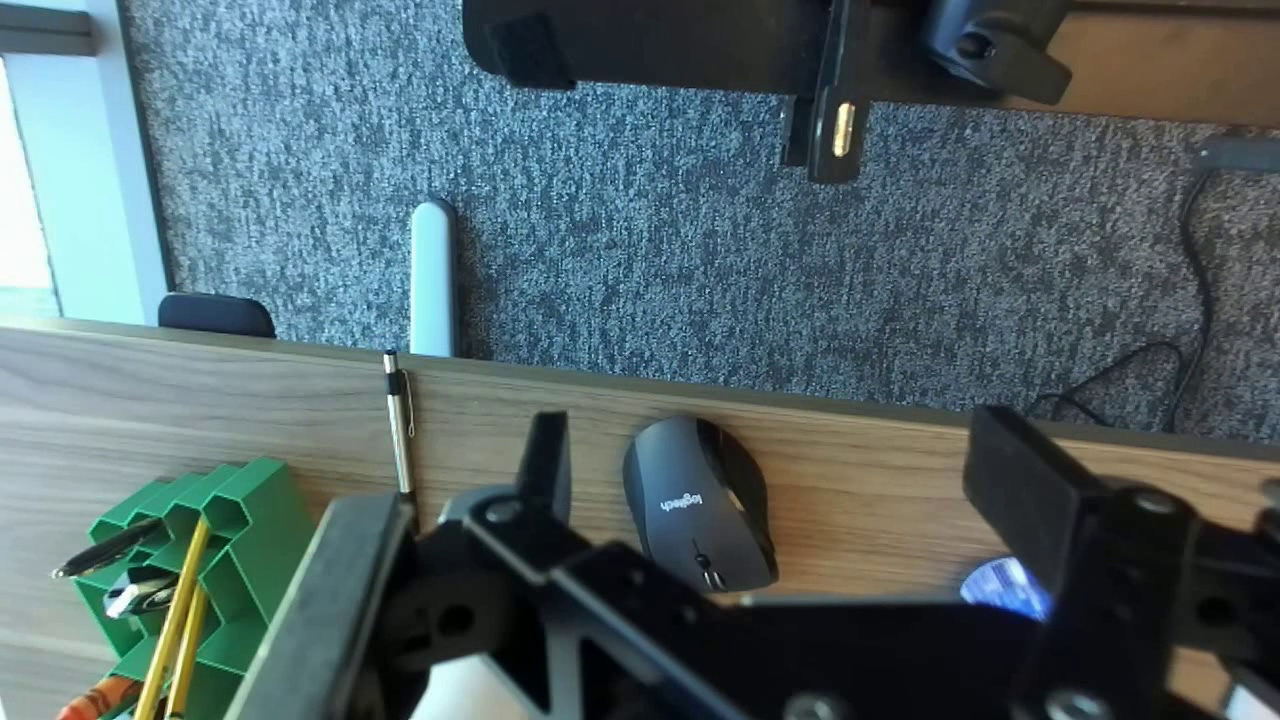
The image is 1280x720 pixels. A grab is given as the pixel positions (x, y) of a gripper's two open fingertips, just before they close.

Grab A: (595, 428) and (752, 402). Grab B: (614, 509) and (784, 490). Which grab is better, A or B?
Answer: B

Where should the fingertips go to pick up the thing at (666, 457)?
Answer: [[613, 477], [787, 523]]

